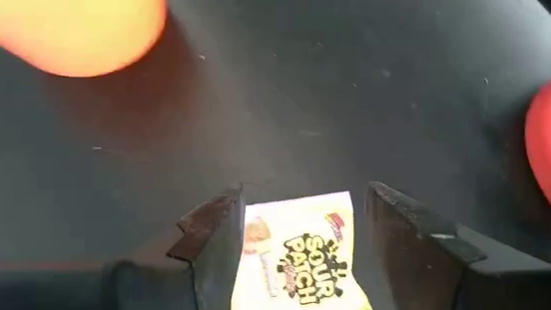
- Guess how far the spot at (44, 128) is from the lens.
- 21.1 cm
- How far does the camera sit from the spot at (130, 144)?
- 21.2 cm
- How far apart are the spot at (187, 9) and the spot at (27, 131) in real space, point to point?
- 14.0 cm
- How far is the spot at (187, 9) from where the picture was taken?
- 24.6 cm
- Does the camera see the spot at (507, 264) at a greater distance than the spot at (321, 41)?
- nope
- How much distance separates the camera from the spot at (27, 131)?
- 21.0 cm
